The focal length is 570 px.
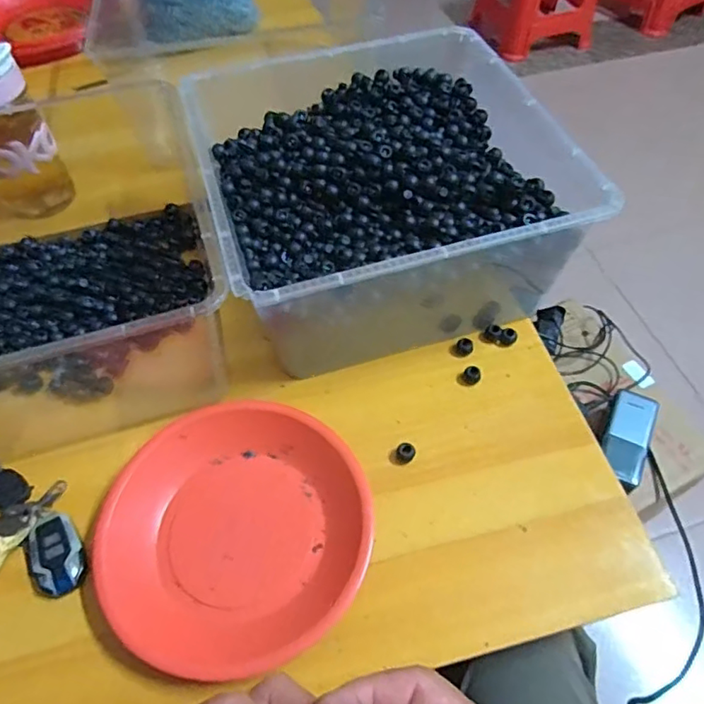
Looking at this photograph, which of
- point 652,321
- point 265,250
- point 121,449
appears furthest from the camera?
point 652,321

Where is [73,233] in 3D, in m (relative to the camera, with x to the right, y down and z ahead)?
(-0.293, -0.125, 0.598)

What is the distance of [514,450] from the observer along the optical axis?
1.523ft

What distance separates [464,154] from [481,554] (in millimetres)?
363

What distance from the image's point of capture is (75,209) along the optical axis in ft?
2.038

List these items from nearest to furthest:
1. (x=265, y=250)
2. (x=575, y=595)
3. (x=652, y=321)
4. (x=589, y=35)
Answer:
1. (x=575, y=595)
2. (x=265, y=250)
3. (x=652, y=321)
4. (x=589, y=35)

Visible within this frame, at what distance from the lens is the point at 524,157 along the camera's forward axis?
21.05 inches

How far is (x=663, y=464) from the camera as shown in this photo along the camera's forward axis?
0.742 m

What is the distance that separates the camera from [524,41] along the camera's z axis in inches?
67.00

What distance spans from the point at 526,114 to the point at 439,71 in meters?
0.120

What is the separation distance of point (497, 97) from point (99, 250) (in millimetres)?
423

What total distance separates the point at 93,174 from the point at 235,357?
1.011 feet

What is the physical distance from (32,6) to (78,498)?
2.735ft

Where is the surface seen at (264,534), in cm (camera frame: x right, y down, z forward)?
(-6.6, 13.8, 43.2)

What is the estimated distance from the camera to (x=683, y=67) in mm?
1745

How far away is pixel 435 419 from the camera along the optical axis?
0.483 m

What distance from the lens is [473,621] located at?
1.292 ft

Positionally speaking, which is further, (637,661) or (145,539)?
(637,661)

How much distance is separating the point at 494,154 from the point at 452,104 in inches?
2.73

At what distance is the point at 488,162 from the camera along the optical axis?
0.544m

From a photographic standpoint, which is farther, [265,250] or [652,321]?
[652,321]

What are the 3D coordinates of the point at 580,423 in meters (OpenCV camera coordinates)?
(0.191, 0.060, 0.474)

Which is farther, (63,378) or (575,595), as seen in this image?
(63,378)
